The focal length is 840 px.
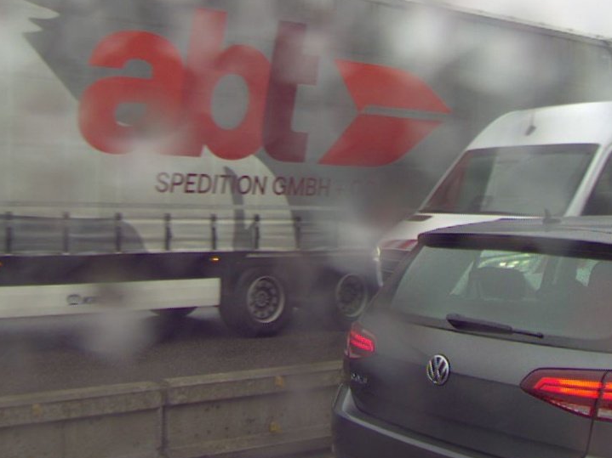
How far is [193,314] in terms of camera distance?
9120 mm

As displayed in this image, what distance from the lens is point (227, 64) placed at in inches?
363

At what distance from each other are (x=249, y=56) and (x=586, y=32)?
244 inches

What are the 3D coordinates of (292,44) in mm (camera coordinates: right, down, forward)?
(-176, -2074, 9824)

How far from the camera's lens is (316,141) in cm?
992

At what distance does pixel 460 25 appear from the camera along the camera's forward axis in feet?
37.7

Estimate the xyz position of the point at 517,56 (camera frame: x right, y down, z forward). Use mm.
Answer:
(2916, -2334, 12274)

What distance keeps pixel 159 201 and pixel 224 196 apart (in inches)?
33.7

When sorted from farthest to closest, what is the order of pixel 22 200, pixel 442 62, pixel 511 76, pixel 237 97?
pixel 511 76 → pixel 442 62 → pixel 237 97 → pixel 22 200

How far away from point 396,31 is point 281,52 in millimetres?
1816

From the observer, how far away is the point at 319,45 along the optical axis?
10098 millimetres

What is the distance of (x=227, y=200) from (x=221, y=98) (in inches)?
42.7

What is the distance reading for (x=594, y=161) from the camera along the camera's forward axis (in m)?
8.75

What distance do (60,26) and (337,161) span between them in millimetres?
3577

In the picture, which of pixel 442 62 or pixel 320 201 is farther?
pixel 442 62

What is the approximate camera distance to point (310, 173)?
985cm

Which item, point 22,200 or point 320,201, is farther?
point 320,201

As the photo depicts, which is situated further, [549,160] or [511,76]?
[511,76]

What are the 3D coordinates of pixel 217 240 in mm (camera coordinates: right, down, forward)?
(-1015, 124, 9405)

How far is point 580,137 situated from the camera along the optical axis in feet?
32.7

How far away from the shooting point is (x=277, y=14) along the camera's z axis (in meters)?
9.67

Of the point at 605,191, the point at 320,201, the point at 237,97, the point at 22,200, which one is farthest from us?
the point at 320,201

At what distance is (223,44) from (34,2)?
2.22 metres
